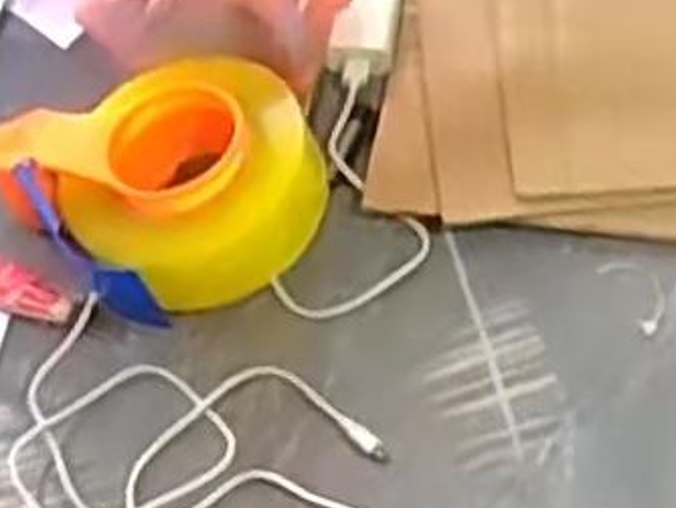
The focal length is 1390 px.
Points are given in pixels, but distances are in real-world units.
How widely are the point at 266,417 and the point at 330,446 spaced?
0.128ft

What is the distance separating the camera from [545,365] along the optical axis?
0.73 m

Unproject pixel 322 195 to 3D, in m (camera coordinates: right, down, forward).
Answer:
(-0.008, -0.032, 0.777)

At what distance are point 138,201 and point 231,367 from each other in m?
0.10

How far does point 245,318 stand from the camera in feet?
2.57

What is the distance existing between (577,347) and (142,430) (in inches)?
9.32

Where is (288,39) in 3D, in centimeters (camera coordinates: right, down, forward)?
(-2.7, -11.9, 79.0)

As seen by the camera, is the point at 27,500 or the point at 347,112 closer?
the point at 27,500

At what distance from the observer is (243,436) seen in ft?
2.40

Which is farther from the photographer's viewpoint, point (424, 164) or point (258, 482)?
point (424, 164)

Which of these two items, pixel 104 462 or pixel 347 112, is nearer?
pixel 104 462

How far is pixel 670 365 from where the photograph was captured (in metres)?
0.73

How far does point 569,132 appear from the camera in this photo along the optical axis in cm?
79.2

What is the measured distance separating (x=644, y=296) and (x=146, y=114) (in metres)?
0.29

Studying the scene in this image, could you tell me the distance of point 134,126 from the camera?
2.506ft

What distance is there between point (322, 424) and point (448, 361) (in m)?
0.07

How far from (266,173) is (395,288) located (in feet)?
0.31

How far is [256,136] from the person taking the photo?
75.0 cm

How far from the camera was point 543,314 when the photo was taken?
0.75 metres

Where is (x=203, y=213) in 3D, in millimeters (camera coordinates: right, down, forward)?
(-71, -21, 748)

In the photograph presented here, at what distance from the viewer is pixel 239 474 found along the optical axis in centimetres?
72.3
